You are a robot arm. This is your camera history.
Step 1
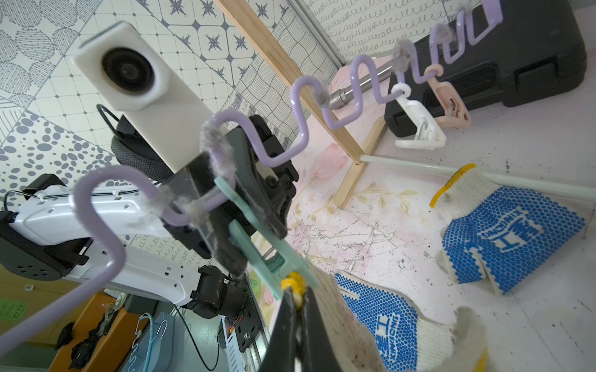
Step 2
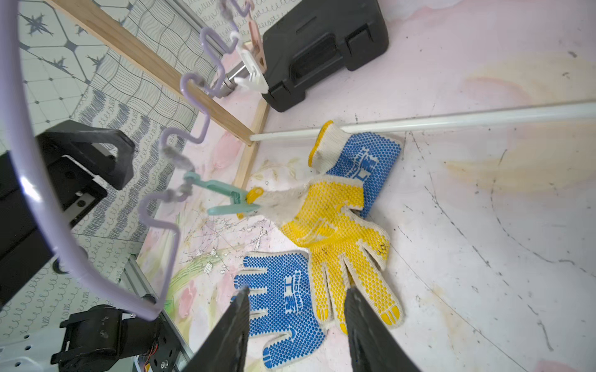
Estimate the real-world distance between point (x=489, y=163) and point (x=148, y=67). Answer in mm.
430 mm
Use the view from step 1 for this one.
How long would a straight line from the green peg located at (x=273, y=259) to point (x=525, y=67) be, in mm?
375 mm
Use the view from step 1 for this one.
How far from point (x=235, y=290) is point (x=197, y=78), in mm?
565 mm
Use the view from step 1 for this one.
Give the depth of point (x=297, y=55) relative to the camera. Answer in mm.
736 mm
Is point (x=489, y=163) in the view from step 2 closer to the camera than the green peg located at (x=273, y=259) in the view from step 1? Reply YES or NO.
NO
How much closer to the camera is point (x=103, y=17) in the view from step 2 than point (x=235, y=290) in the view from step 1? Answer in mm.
275 mm
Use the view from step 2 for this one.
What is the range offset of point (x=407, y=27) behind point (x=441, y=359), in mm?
137 mm
